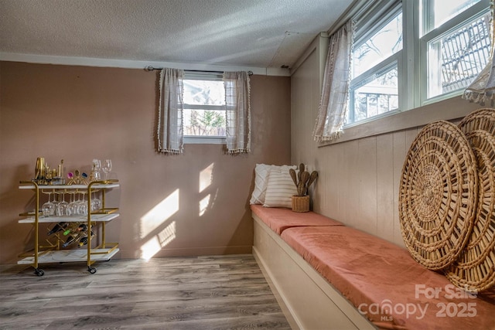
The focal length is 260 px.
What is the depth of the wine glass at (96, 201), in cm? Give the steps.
Opposite edges: (95, 191), (95, 211)
Actual size ≈ 21.9 cm
Size in pixels = 211 - 191 = 20 px
Distance = focal length · actual size / size in pixels = 260 · 21.9 / 20 = 284.7 cm
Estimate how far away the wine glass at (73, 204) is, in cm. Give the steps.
Opposite edges: (76, 190), (69, 215)
Actual size ≈ 27.8 cm
Size in pixels = √((76 - 69)² + (215 - 190)²) = 26 px
Distance = focal length · actual size / size in pixels = 260 · 27.8 / 26 = 278.0 cm
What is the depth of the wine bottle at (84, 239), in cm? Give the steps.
Opposite edges: (92, 230), (78, 245)
Actual size ≈ 22.8 cm
Size in pixels = √((92 - 78)² + (245 - 230)²) = 21 px
Distance = focal length · actual size / size in pixels = 260 · 22.8 / 21 = 282.3 cm
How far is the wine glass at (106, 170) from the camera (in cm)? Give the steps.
Opposite edges: (106, 159), (108, 179)
Actual size ≈ 22.7 cm
Size in pixels = √((108 - 106)² + (179 - 159)²) = 20 px
Distance = focal length · actual size / size in pixels = 260 · 22.7 / 20 = 295.1 cm
